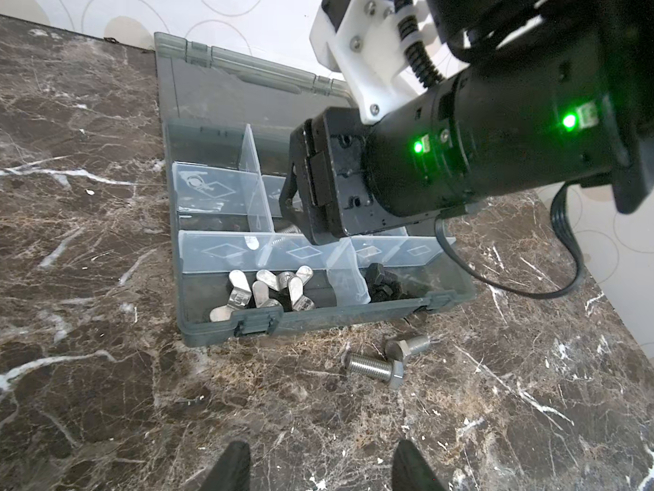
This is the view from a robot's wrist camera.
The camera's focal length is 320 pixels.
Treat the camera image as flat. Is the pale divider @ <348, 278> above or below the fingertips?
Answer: Above.
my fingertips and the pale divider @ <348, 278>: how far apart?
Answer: 8.2 inches.
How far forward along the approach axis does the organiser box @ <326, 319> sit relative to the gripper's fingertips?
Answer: 6.4 inches.
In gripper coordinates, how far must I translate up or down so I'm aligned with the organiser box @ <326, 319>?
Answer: Down: 2.4 inches.
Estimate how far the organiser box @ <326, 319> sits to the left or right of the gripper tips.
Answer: Right: 0.2 inches.
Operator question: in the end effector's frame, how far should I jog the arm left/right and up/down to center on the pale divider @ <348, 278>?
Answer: Right: 1.1 inches / down: 1.7 inches.
